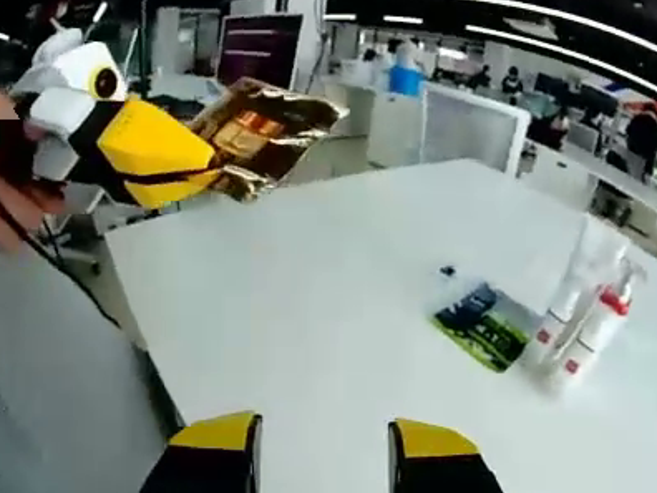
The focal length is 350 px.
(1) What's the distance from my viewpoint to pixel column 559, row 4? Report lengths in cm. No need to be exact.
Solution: 306
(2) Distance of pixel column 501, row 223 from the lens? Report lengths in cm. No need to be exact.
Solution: 71
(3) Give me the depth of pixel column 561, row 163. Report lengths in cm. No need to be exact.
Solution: 195
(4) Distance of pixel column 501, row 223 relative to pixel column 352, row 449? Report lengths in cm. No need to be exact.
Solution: 62
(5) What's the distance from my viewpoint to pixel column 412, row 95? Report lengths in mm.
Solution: 2846
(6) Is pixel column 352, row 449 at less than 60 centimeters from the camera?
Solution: yes
